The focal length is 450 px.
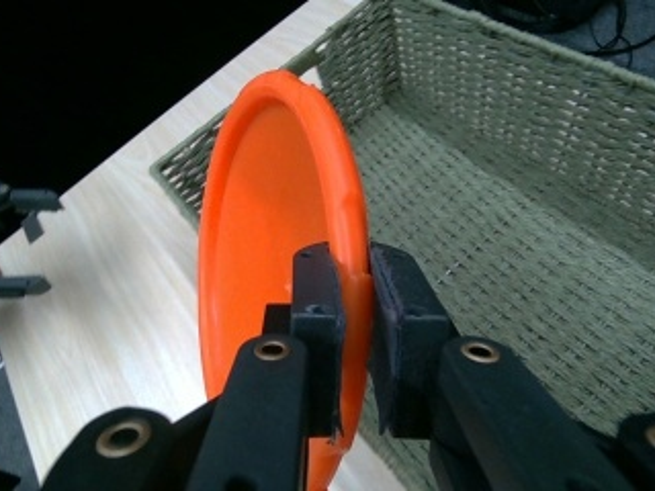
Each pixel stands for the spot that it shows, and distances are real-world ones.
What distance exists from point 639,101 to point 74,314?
0.516 metres

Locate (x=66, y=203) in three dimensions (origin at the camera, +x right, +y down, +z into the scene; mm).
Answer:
(-334, -54, 549)

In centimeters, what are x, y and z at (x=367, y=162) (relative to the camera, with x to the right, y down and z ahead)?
(3.8, -8.1, 44.0)

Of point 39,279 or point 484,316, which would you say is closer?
point 484,316

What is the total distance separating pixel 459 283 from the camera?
35.8 centimetres

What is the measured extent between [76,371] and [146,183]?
22.5 centimetres

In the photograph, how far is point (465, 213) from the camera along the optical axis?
38.5 centimetres

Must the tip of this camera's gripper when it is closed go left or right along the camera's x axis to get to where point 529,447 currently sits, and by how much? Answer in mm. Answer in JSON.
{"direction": "right", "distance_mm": 20}

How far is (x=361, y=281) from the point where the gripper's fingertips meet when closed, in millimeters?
21

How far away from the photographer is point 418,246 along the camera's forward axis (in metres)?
0.383

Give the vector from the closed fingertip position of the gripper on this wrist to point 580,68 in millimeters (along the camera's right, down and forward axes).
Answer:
(159, -122, 180)

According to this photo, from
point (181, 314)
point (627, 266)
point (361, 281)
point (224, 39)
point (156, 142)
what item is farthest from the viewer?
point (224, 39)

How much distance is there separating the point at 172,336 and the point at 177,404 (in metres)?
0.064

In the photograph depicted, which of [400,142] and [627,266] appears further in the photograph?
[400,142]

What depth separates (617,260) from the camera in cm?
33.5

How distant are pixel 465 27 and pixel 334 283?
0.330 m

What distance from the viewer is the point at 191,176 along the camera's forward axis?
377mm

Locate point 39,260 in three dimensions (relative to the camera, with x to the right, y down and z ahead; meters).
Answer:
(-0.345, 0.018, 0.511)

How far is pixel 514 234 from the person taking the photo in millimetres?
366

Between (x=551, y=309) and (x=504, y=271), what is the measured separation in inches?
1.70

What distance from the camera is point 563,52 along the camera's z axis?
29.5 centimetres

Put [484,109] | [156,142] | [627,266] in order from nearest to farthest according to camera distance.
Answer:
[627,266]
[484,109]
[156,142]

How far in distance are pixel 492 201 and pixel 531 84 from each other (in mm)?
96

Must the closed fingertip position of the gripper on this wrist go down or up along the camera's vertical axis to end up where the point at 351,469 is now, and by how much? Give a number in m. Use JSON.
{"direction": "down", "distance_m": 0.151}

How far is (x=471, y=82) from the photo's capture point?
383mm

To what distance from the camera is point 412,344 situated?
75 mm

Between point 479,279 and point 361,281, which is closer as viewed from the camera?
point 361,281
